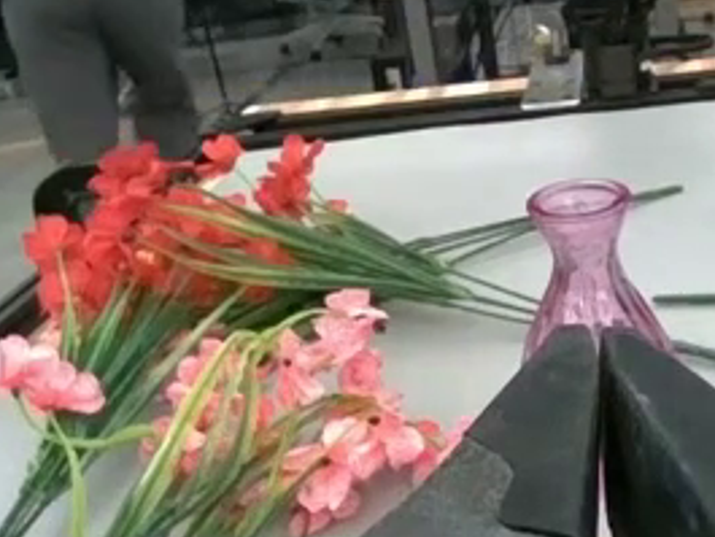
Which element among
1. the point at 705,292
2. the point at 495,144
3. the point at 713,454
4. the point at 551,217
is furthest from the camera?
the point at 495,144

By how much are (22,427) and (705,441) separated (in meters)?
0.439

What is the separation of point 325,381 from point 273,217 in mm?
145

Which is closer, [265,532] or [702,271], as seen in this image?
[265,532]

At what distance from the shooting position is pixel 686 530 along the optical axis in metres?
0.065

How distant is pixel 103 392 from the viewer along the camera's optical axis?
406mm

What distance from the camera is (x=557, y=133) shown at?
68.9cm

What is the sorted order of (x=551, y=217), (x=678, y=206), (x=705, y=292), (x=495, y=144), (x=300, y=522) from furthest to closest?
1. (x=495, y=144)
2. (x=678, y=206)
3. (x=705, y=292)
4. (x=300, y=522)
5. (x=551, y=217)

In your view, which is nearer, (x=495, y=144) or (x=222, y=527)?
(x=222, y=527)

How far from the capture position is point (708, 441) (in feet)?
0.230

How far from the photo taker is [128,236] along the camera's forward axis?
0.457 m

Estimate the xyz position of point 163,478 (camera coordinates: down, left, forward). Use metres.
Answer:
(0.075, 0.067, 0.334)

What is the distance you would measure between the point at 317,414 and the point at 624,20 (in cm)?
48.1

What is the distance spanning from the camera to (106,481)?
395mm

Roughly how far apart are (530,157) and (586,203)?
0.373 meters

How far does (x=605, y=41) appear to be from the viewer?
0.706m

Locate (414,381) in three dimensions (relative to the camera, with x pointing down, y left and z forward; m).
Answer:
(0.053, -0.029, 0.421)

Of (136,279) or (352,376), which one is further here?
(136,279)

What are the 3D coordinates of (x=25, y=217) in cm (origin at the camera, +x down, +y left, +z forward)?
(-20.4, 123.8, 359.6)

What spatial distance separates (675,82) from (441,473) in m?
0.745

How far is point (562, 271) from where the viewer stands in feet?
1.007

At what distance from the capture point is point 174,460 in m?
0.344

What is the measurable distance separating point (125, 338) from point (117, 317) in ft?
0.036
